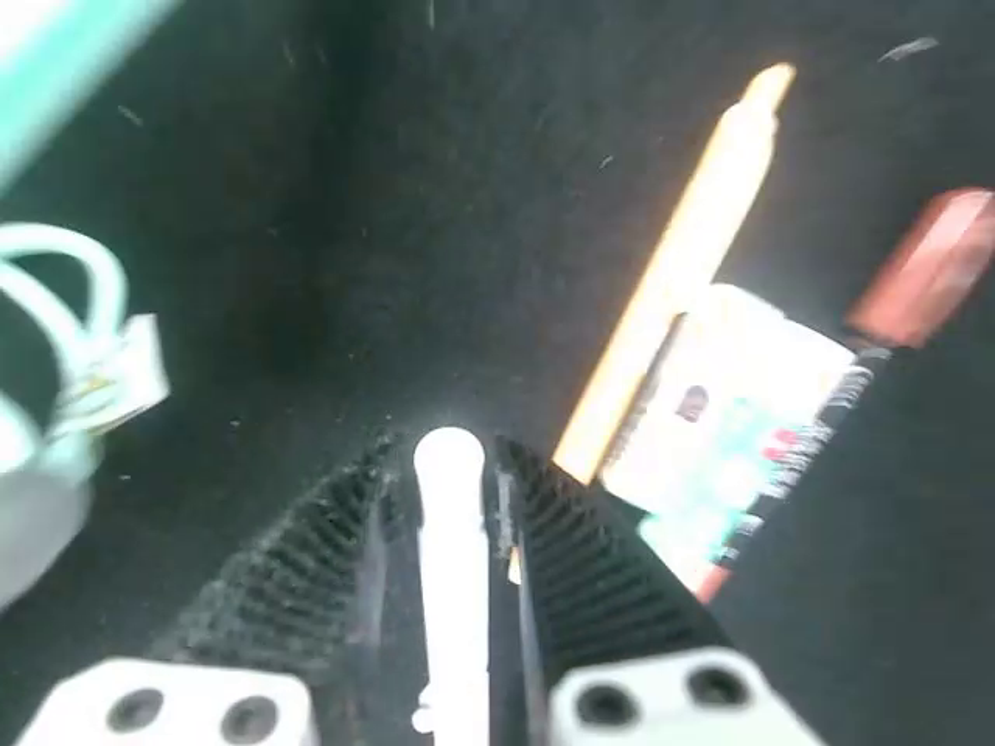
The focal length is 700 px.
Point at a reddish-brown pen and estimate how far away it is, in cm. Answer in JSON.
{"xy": [925, 257], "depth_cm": 20.2}
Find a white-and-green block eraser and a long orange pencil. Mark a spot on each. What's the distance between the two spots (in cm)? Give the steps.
White-and-green block eraser: at (723, 421), depth ≈ 20.5 cm
Long orange pencil: at (684, 264), depth ≈ 19.7 cm
Difference in the image plane ≈ 4.7 cm
Depth difference = 20.5 - 19.7 = 0.8 cm
Total distance = sqrt(difference in the image plane^2 + depth difference^2) = sqrt(4.7^2 + 0.8^2) = 4.8 cm
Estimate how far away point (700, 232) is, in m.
0.196
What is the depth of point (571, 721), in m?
0.074
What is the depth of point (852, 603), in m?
0.222
